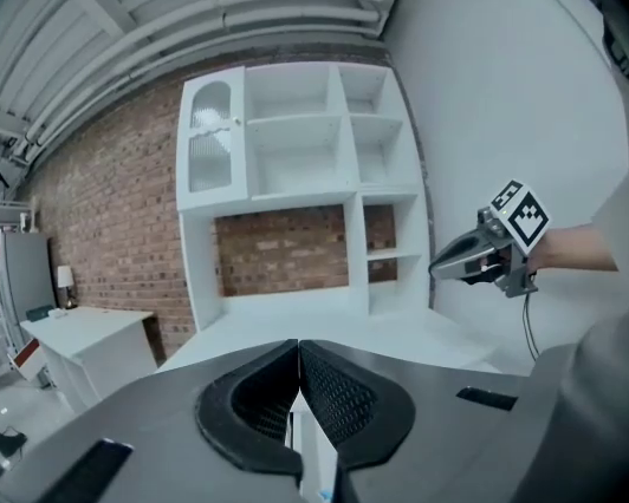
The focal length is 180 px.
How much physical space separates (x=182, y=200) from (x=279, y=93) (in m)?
0.753

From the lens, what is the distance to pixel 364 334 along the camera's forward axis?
1.915ft

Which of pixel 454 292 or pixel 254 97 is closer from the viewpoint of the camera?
pixel 254 97

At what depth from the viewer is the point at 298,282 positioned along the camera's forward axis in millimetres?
977

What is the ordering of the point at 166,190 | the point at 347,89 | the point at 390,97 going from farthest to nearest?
the point at 166,190 → the point at 347,89 → the point at 390,97

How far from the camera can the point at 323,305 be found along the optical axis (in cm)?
88.9

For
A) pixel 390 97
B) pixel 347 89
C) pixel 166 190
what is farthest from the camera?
pixel 166 190

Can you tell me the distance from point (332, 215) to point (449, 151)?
0.768 meters

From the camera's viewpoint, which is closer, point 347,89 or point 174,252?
point 347,89

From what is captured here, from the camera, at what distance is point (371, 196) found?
691mm

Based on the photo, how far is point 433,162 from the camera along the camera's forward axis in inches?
37.19

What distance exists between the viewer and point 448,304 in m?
0.965

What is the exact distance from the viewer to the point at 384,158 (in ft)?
2.959

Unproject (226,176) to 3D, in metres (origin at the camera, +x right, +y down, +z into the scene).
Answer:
(-0.326, -0.285, 0.595)

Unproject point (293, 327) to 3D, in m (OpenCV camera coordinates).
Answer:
(-0.078, 0.304, 0.675)

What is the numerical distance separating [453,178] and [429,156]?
0.754 ft

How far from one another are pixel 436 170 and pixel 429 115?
35.4 cm

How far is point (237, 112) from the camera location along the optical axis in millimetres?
570

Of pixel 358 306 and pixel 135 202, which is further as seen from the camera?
pixel 135 202

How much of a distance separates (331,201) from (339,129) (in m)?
0.324

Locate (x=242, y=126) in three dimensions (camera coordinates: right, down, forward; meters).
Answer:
(-0.267, -0.487, 0.578)

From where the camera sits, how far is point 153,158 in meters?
0.823

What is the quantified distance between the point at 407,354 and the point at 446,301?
77.3 cm
